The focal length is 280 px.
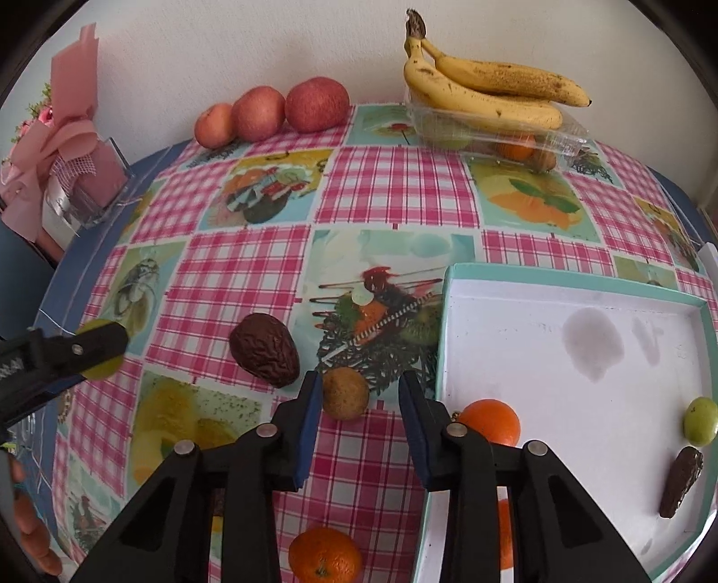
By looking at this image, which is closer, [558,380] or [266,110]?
[558,380]

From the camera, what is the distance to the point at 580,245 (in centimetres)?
15.7

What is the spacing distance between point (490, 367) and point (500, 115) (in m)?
0.200

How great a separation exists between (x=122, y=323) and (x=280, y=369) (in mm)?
191

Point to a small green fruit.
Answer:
[701,421]

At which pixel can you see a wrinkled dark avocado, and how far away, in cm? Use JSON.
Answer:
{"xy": [265, 350], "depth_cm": 13.2}

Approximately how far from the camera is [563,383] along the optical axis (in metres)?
0.123

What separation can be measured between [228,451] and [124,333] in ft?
0.355

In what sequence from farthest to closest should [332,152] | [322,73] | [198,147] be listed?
[198,147] > [322,73] > [332,152]

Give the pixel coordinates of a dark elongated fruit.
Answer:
(682,480)

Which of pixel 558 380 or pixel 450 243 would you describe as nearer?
pixel 558 380

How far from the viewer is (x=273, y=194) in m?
0.220

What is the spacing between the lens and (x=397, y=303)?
6.43 inches

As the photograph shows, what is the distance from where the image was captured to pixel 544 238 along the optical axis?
0.536 feet

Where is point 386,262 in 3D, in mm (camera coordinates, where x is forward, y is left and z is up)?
(175, -19, 30)

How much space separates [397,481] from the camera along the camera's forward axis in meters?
0.119

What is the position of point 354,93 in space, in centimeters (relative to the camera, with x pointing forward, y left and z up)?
(29.4, 0.5, 29.5)

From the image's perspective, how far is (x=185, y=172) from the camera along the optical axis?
280mm

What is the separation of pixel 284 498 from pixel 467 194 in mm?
240

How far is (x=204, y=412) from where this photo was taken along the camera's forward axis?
14.5 centimetres

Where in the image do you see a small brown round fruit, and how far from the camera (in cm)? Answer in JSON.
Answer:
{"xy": [343, 393], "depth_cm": 12.3}
